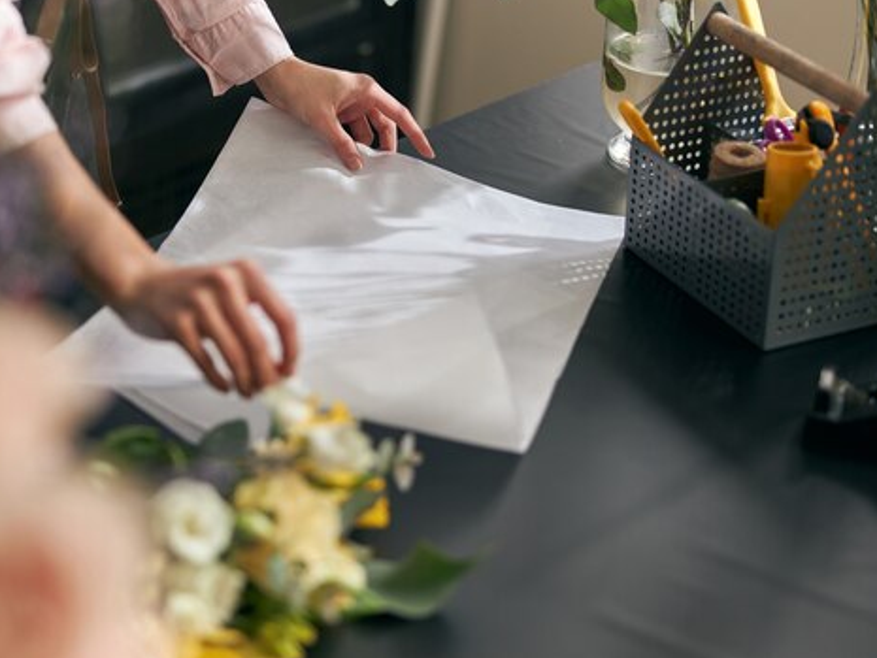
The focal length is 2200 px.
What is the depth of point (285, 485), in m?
1.568
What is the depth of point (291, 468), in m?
1.583
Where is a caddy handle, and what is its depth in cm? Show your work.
Position in the image: (787, 63)
Opposite edges: (708, 17), (862, 104)
Size in the image = √((862 - 708)² + (104 - 17)²) = 177 px
True size ≈ 17.0 cm
Depth = focal length · true size / size in the image = 2200 · 17.0 / 177 = 211.3 cm
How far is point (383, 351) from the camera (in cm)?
194.4
